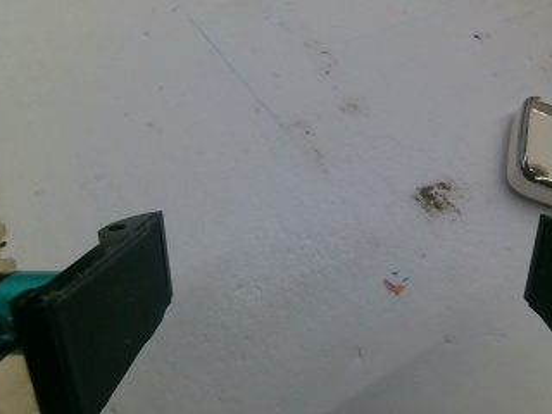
Identify whichever of the spot at pixel (278, 144) and the spot at pixel (332, 19) lies farther from the camera.

spot at pixel (332, 19)

Identify whichever of the spot at pixel (542, 168) and the spot at pixel (473, 373) lies farther from the camera.

spot at pixel (542, 168)

Checking: how far is the spot at pixel (352, 301) from my camera right now? Give it in millimeters. Leave out the unit.

152

The spot at pixel (292, 349) to the spot at pixel (278, 144), how far? Give it in millimeters. Leave out the unit.

106

